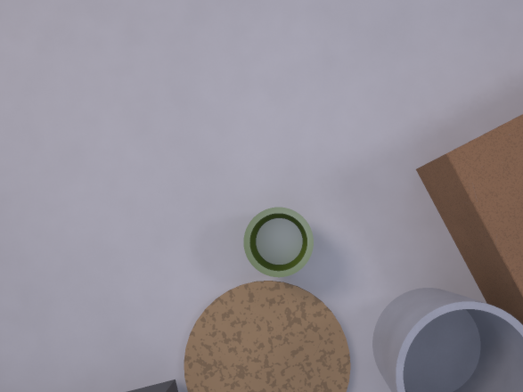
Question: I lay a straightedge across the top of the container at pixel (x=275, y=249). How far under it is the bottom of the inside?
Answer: 2.8 cm

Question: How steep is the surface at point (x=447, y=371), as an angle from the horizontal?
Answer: 0 deg

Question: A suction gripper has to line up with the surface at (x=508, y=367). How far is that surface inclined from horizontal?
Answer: 90 deg

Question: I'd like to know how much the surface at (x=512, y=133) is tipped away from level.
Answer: 0 deg

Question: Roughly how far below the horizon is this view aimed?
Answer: 85 deg

